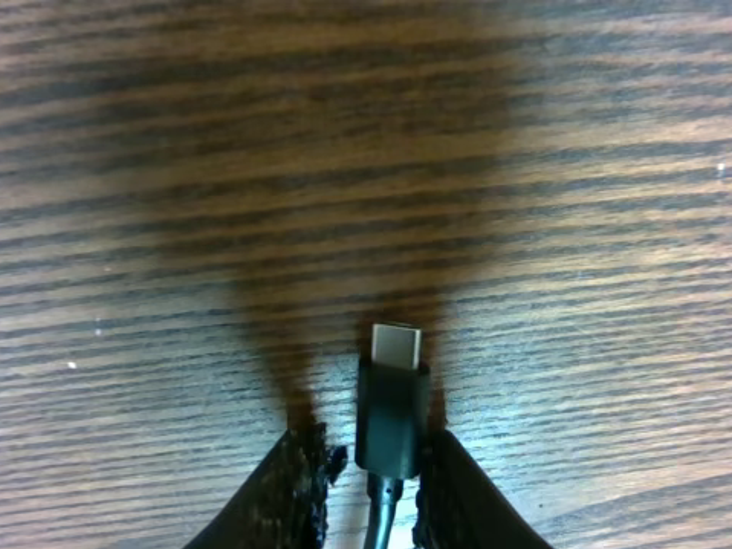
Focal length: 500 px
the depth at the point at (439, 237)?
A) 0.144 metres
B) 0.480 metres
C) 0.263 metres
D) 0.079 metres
D)
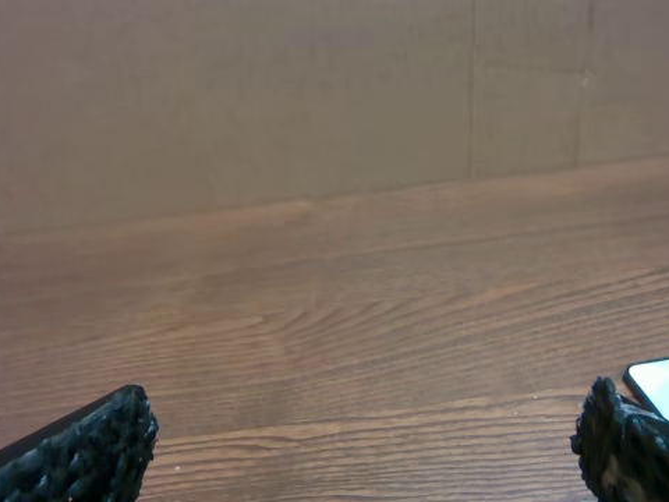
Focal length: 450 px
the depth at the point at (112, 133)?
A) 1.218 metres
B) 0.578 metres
B)
